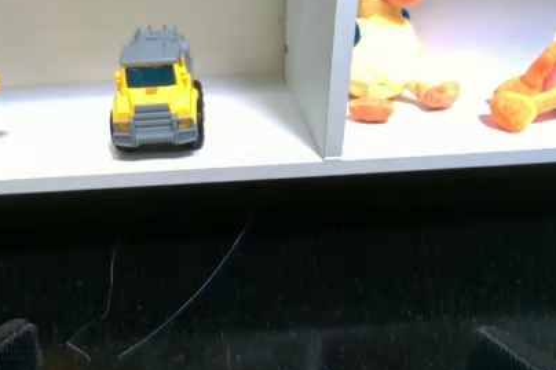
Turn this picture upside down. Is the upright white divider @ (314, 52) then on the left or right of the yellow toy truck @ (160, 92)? left
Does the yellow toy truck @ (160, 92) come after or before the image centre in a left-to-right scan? before
